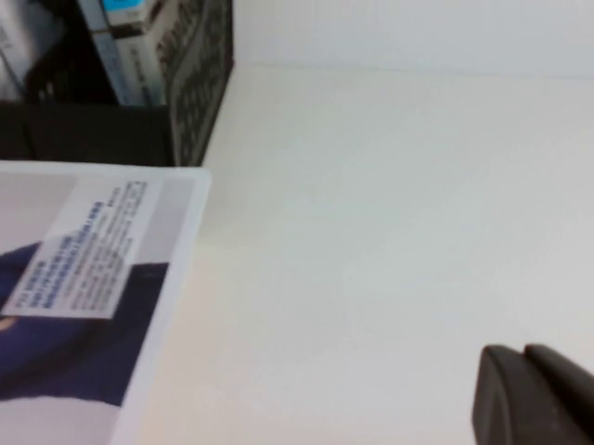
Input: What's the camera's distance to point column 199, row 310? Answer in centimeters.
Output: That's 32.5 cm.
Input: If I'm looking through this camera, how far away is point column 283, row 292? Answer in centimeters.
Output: I'd say 33.8 cm.
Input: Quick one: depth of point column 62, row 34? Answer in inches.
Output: Maybe 14.9 in.
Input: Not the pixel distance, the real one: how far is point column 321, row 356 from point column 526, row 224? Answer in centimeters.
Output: 18.8 cm
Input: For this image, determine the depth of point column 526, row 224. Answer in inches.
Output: It's about 15.6 in away.
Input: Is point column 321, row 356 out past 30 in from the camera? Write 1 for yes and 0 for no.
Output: 0
